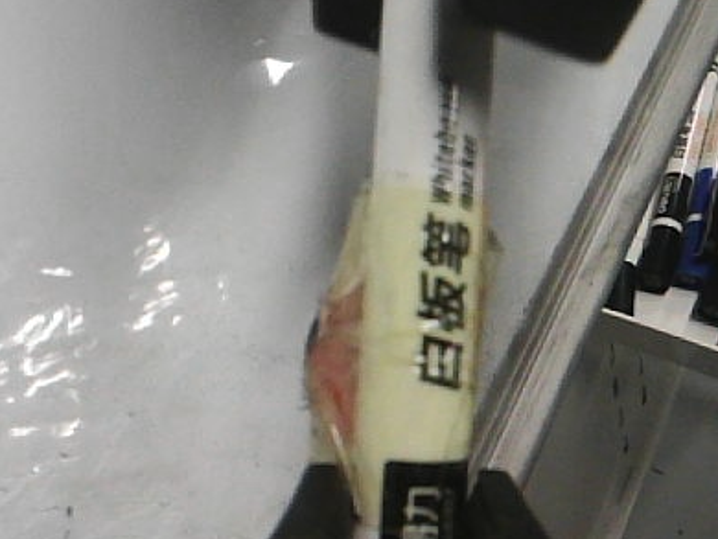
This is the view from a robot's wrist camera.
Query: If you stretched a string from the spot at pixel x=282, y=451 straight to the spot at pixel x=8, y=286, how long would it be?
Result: 0.065 m.
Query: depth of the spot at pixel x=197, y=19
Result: 0.202 m.
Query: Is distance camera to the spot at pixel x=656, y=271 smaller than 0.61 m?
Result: Yes.
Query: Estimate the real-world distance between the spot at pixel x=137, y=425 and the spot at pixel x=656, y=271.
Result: 0.297 m.
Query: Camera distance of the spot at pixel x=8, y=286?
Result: 0.177 m.
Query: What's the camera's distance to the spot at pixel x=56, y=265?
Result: 0.181 m.
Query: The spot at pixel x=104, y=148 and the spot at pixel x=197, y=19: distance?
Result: 0.037 m.
